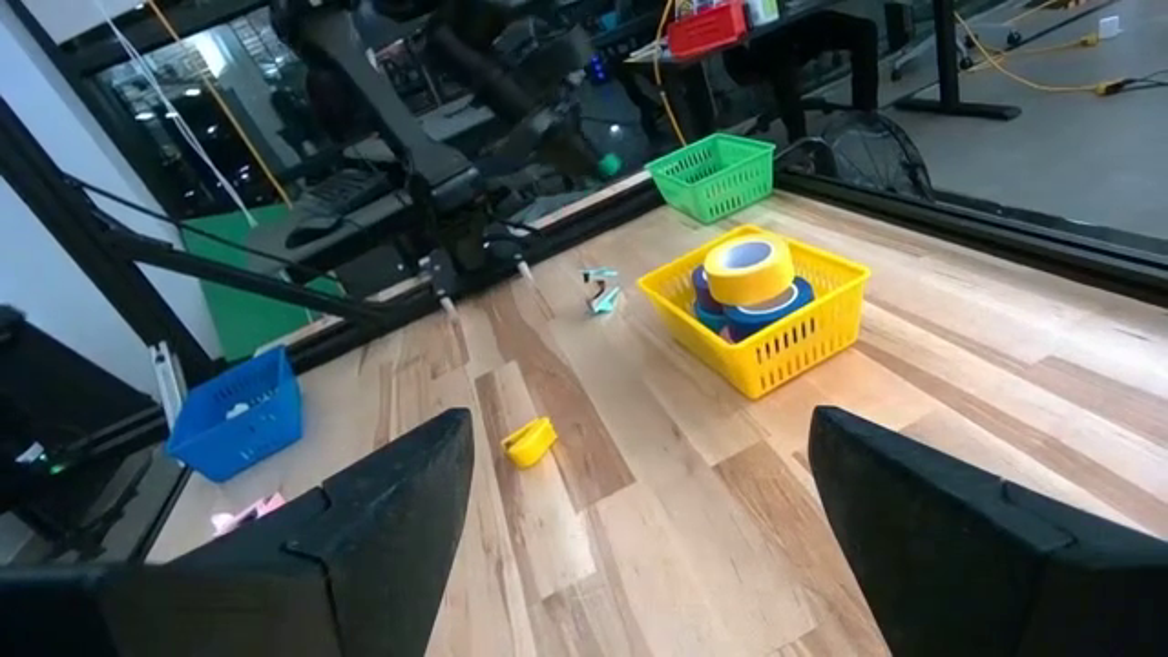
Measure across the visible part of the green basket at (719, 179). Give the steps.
Physical span ≈ 14.6 cm
Opposite edges: (665, 199), (773, 150)
Apparent span = √((773 - 665)² + (199 - 150)²) = 119 px
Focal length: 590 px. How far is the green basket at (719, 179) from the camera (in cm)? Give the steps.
Distance from the camera = focal length × physical span / apparent span = 590 × 14.6 / 119 = 72.4 cm
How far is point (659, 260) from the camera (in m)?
0.65
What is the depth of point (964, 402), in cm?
33.7
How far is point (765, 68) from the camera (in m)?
2.60
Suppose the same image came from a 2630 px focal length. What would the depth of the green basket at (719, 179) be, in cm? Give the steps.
Distance from the camera = focal length × physical span / apparent span = 2630 × 14.6 / 119 = 322.7 cm
